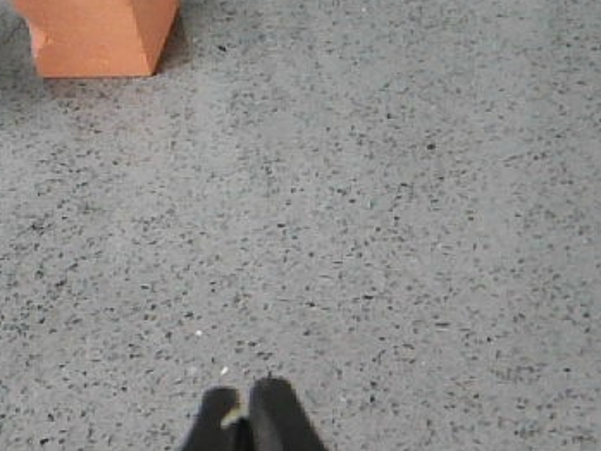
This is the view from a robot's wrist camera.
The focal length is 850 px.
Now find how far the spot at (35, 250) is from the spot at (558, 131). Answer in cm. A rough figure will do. 22 cm
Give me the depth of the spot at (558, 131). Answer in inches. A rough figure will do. 14 in
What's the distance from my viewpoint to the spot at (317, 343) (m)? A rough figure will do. 0.30 m
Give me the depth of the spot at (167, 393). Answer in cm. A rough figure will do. 29 cm
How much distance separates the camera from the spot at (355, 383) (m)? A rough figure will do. 0.29 m
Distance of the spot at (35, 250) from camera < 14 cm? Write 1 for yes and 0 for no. 0
